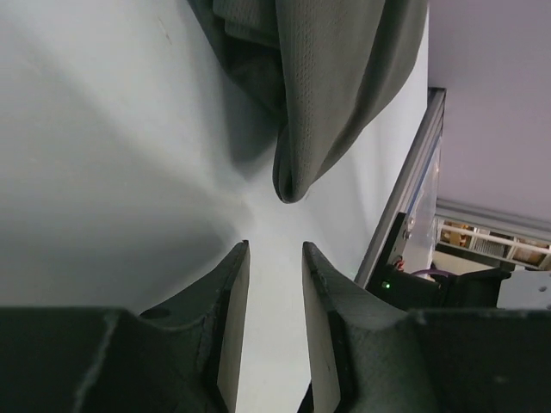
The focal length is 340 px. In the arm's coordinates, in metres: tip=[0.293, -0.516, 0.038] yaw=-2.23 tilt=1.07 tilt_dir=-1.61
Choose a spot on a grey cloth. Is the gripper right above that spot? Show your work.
Grey cloth: at (324, 64)
Spot straight below the gripper: (238, 238)
Gap right in the image ≈ 0.002 m
Gap up in the image ≈ 0.075 m
Image right, in the arm's axes = (cos(yaw), sin(yaw)) = (cos(-2.23), sin(-2.23)) = (-0.612, -0.790)
Image up, in the arm's axes = (-sin(yaw), cos(yaw)) = (0.790, -0.612)
Move = gap right × image right + gap up × image up = 0.002 × (-0.612, -0.790) + 0.075 × (0.790, -0.612) = (0.058, -0.047) m
Target = tip + move = (0.293, -0.516) + (0.058, -0.047) = (0.351, -0.563) m
Length of the move = √(0.058² + (-0.047)²) = 0.075 m
Lined up (within 0.02 m)? 0.075 ≥ 0.02, so no
